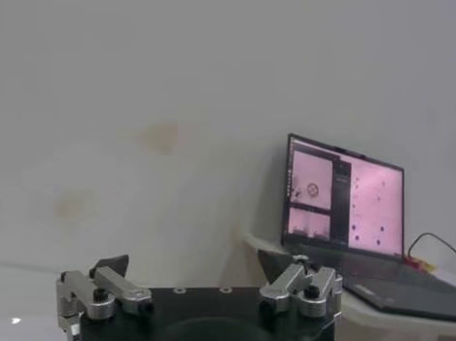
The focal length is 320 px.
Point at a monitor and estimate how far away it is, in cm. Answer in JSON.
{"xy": [345, 191], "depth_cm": 75.4}
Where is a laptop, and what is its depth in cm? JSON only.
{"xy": [343, 220], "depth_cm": 73.6}
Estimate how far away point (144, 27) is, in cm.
63.8
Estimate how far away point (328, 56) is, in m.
0.759
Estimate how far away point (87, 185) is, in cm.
65.6
